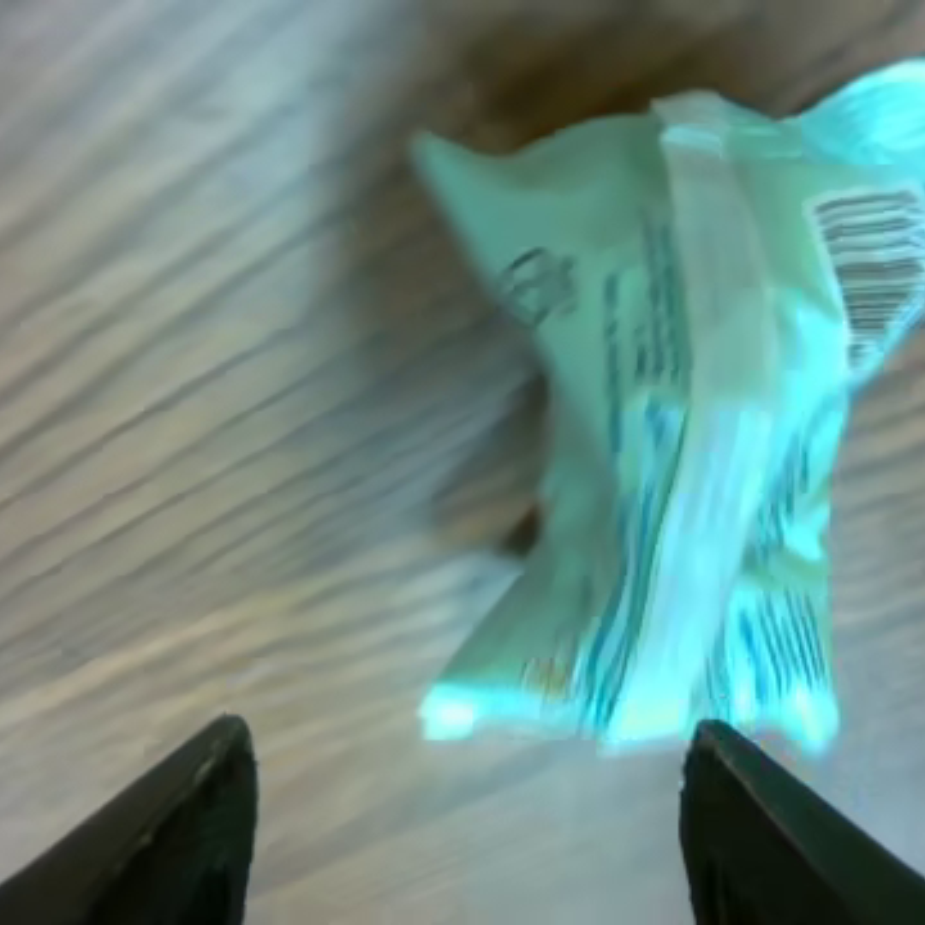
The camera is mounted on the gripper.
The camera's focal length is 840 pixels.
Q: The packet: how far above or below the gripper axis, as the wrist camera sees it? Measure in mm.
A: 52 millimetres up
Q: In the approach direction, what's the distance between the fingertips and the packet? Measure in mm.
A: 37 millimetres
Q: How far do I shift left or right to line up with the packet? Measure in mm.
A: 31 millimetres right
